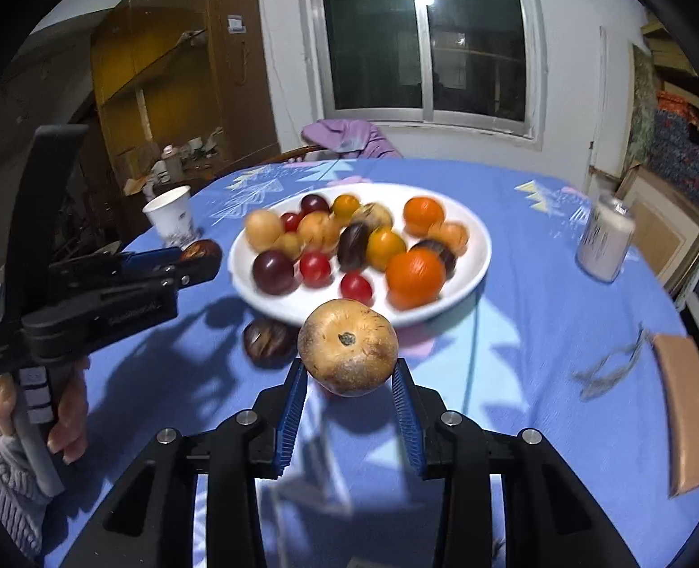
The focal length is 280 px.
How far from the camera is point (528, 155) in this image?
1032mm

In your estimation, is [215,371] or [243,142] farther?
[243,142]

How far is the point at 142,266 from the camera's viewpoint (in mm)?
163

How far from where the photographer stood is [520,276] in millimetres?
245

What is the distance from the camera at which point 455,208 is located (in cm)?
29.3

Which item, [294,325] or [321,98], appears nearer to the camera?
[294,325]

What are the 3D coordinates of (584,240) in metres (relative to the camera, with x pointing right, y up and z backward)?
(0.277, 0.055, -0.236)

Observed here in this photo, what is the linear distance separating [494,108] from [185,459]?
1.58 meters

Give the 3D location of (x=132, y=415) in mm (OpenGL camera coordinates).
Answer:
(-181, -106, -157)

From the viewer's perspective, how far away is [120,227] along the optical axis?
132.4cm

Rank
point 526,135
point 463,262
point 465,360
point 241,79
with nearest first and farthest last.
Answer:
point 465,360 → point 463,262 → point 241,79 → point 526,135

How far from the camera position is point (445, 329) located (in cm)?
20.6

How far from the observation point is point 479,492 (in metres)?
0.04

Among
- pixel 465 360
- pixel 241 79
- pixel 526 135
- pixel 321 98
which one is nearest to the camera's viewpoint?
pixel 465 360

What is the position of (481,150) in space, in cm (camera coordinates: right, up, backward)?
(63.0, 65.0, -111.4)

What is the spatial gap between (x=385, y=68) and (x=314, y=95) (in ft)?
1.32

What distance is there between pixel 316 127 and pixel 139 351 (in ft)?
3.69

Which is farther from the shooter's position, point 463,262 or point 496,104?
point 496,104

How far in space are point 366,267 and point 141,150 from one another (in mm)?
1975

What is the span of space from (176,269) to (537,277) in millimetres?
318

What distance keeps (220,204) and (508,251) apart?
0.49 metres

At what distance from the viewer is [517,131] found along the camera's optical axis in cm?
106.0

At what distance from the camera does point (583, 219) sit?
1.080ft
